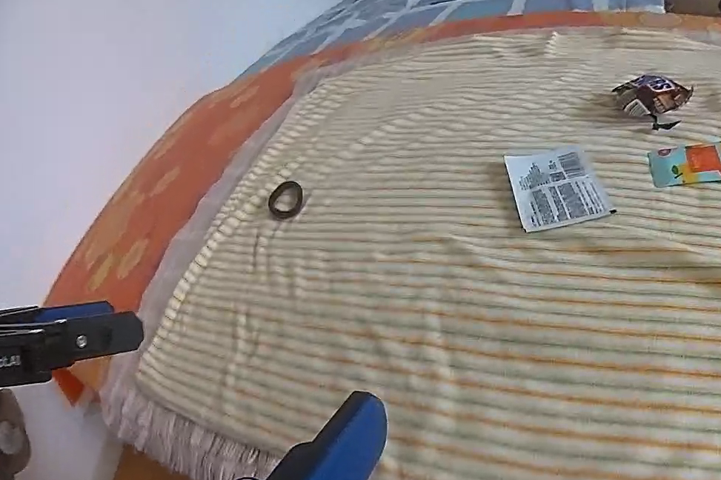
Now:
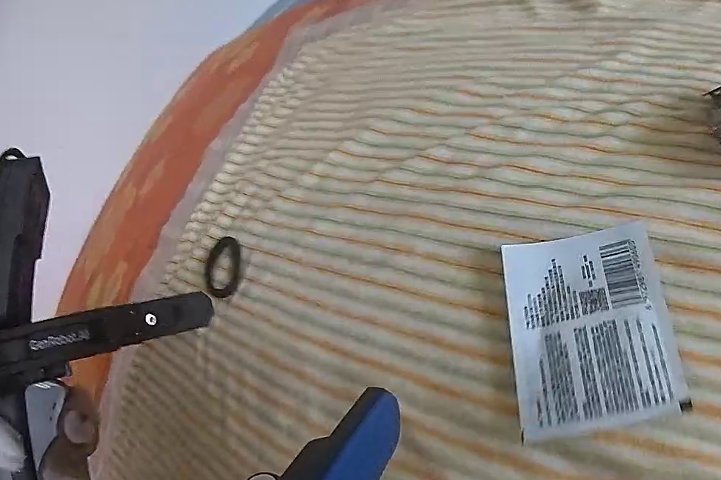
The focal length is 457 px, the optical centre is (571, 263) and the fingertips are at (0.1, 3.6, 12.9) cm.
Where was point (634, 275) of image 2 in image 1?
[578, 165]
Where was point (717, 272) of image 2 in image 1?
[623, 163]
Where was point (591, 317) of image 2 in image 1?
[557, 182]
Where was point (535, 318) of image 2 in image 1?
[526, 185]
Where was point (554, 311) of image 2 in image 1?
[536, 182]
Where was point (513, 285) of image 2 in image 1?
[512, 173]
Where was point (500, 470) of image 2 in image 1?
[511, 252]
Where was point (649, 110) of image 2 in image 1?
[581, 101]
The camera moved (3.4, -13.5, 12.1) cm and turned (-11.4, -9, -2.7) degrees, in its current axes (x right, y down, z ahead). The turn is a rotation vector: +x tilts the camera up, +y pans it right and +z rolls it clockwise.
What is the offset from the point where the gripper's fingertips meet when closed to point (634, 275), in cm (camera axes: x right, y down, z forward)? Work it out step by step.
Same point in image 1: (578, 165)
Lens distortion: small
Corrected for the turn = (578, 165) rotated by (11.4, 9, 2.7) degrees = (661, 64)
Shift in y = 64 − 275 = -211 px
Pixels from centre = 64 − 263 = -199 px
Depth = (focal length × move down − pixels from centre × move ahead) / shift = (457 × (-13.5) − (-199) × 12.1) / (-211) = (-6169.5 − (-2407.9)) / (-211) = -3761.6 / (-211) = 17.8 cm
Right of the camera = (x − centre x) × depth / focal length = (634 − 571) × 17.8 / 457 = 2.5 cm
Down from the camera = (y − centre y) × depth / focal length = (275 − 263) × 17.8 / 457 = 0.5 cm
From the fingertips = (right, down, depth) − fingertips = (2.5, 0.5, 17.8) − (0.1, 3.6, 12.9) = (2.4, -3.1, 4.9) cm
Between the fingers? no
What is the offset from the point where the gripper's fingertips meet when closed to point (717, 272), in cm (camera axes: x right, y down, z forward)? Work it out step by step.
Same point in image 1: (623, 163)
Lens distortion: small
Corrected for the turn = (623, 163) rotated by (11.4, 9, 2.7) degrees = (712, 61)
Shift in y = 61 − 272 = -211 px
Pixels from centre = 61 − 263 = -202 px
Depth = (focal length × move down − pixels from centre × move ahead) / shift = (457 × (-13.5) − (-202) × 12.1) / (-211) = (-6169.5 − (-2444.2)) / (-211) = -3725.3 / (-211) = 17.7 cm
Right of the camera ≈ 5.9 cm
Down from the camera ≈ 0.4 cm
From the fingertips = (right, down, depth) − fingertips = (5.9, 0.4, 17.7) − (0.1, 3.6, 12.9) = (5.8, -3.2, 4.8) cm
Between the fingers? no
